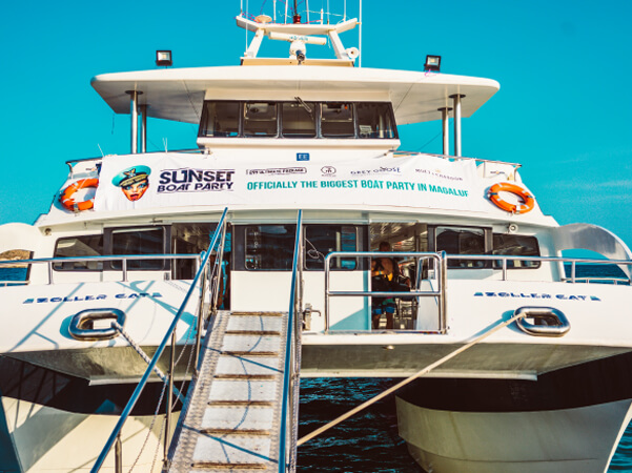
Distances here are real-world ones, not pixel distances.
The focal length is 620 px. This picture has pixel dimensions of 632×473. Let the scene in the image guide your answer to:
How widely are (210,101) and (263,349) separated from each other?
5043 mm

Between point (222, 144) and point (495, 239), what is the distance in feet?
14.0

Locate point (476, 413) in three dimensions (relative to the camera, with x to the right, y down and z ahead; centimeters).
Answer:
(196, 216, 750)

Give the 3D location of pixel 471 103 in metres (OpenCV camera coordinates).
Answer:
(2.79, -2.38, 11.04)

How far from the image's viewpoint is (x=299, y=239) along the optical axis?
560cm

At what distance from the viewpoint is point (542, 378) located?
6902 millimetres

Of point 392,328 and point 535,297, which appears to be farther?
point 392,328

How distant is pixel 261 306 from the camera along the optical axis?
7.73 metres

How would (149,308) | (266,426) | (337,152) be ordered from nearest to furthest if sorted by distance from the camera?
(266,426), (149,308), (337,152)

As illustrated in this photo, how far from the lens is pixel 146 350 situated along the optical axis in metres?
5.86

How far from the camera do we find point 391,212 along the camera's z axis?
7766mm

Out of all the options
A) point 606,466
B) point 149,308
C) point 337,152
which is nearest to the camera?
point 149,308

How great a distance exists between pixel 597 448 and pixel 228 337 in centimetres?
462

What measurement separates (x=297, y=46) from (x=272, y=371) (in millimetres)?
7587

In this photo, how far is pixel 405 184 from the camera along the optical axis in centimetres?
796

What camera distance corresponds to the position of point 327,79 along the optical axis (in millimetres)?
9078

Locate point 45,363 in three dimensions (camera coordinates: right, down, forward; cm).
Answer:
(-270, 126, 614)

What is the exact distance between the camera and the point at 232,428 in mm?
4867

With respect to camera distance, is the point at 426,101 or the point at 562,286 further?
the point at 426,101

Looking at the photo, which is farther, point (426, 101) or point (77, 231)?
point (426, 101)

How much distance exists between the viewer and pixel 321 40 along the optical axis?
41.3 ft

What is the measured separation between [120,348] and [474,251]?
5.03 meters

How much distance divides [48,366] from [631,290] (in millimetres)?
6027
